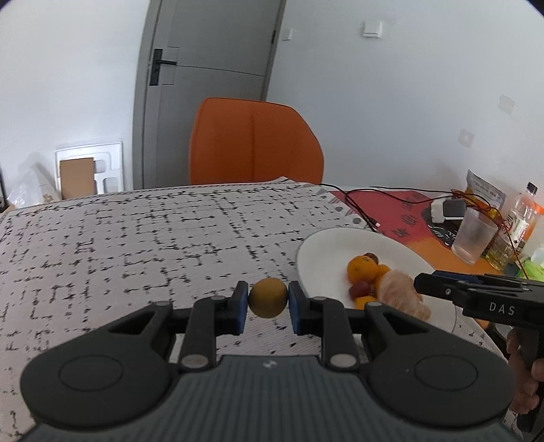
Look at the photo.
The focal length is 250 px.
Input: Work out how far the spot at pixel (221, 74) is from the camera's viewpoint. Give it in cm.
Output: Roughly 139.4 centimeters from the viewpoint.
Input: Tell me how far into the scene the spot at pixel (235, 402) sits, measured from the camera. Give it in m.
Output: Roughly 0.045 meters.
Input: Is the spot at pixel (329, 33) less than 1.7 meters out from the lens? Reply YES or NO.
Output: YES
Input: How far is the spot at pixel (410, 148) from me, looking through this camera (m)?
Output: 0.826 meters, roughly.
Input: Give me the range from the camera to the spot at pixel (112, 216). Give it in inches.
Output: 12.9 inches.
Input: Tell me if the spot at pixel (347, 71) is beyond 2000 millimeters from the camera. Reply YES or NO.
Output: NO
